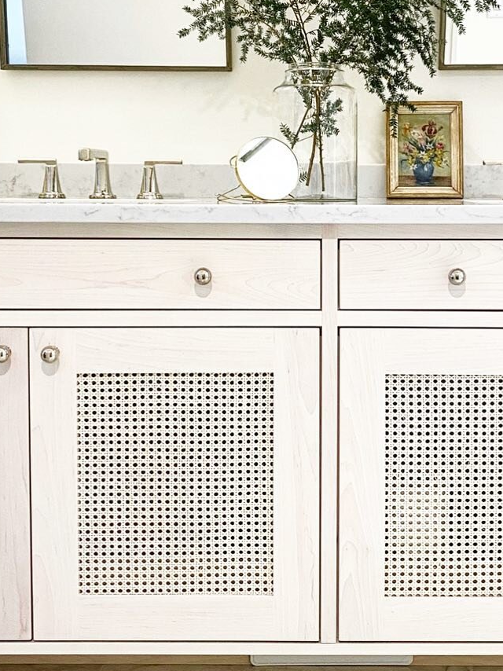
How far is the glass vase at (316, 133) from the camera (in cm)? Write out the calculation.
Opposite edges: (316, 66), (315, 201)
Physical span ≈ 27.6 cm
Span in pixels = √((316 − 315)² + (201 − 66)²) = 135 px
Focal length ≈ 900 px
Distance = focal length × physical span / span in pixels = 900 × 27.6 / 135 = 184.0 cm
